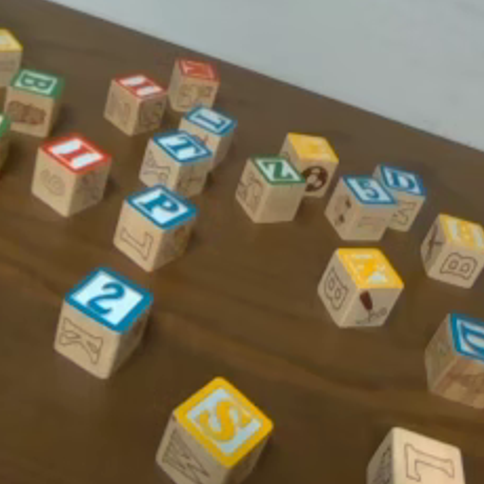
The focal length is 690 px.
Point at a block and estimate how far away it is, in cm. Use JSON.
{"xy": [217, 428], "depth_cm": 25.3}
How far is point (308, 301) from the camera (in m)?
0.374
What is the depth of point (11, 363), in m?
0.289
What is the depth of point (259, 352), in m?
0.332
